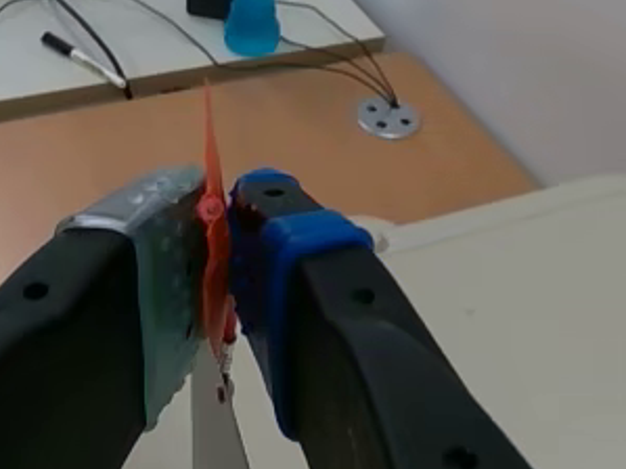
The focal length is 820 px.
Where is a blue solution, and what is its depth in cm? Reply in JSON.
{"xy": [252, 24], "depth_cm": 100.4}
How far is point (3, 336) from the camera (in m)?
0.080
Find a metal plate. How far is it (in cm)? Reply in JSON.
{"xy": [386, 122], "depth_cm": 95.2}
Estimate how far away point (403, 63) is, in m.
1.052
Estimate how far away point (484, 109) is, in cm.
95.6
